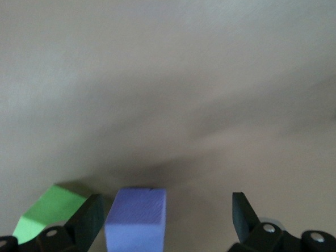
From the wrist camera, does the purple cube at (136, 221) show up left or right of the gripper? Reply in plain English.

Relative to my fingers, the purple cube at (136, 221) is on my left.

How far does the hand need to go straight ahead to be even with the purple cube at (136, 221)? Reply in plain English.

The gripper's remaining advance to be level with the purple cube at (136, 221) is 2.2 in.

